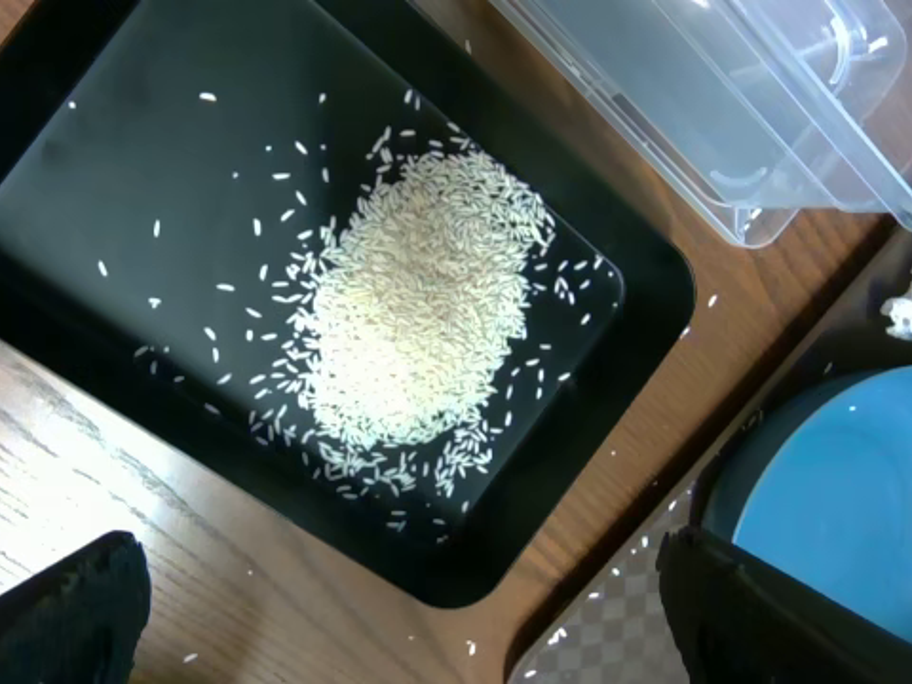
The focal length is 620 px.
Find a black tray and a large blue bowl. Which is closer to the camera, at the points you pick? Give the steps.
Black tray: pixel (84, 149), depth ~ 24.5 cm
Large blue bowl: pixel (871, 512), depth ~ 34.8 cm
Compare the depths: 24.5 < 34.8
Closer: black tray
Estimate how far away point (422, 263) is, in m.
0.279
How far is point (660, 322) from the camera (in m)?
0.283
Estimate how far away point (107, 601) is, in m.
0.089
